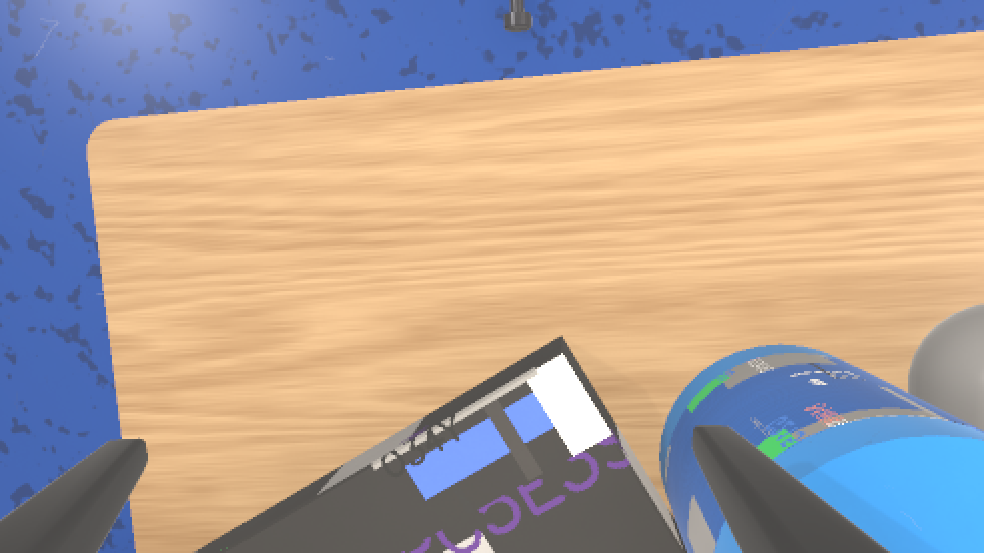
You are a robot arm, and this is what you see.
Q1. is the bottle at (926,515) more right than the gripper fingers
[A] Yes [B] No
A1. A

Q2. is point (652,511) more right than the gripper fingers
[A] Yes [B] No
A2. A

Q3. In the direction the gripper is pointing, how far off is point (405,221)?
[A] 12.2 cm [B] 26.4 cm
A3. A

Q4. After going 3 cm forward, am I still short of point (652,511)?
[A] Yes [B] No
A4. A

